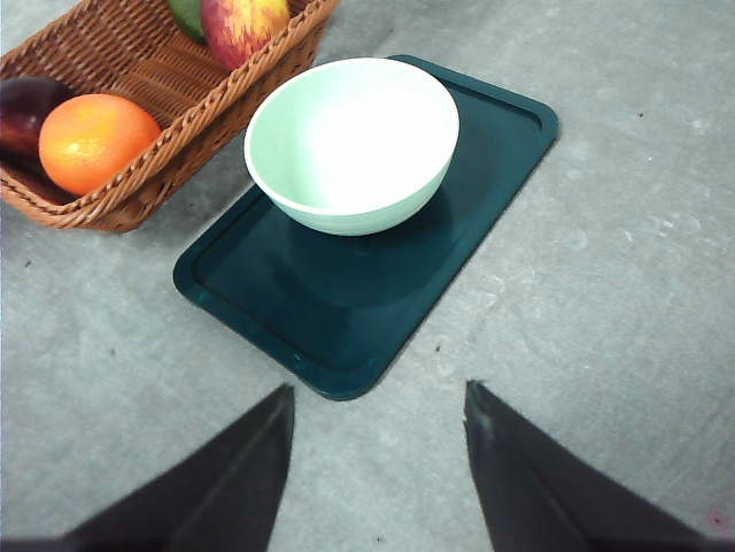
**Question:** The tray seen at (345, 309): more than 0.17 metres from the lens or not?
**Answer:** Yes.

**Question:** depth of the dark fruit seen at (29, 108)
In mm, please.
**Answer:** Depth: 364 millimetres.

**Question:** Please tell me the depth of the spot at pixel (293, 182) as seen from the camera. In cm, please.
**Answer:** 35.4 centimetres, roughly.

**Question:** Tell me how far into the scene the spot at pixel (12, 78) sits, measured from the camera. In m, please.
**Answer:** 0.402 metres or so.

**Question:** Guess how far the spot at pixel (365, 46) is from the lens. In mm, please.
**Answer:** Looks like 464 millimetres.

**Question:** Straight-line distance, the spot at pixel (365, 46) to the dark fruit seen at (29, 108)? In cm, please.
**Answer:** They're about 26.8 centimetres apart.

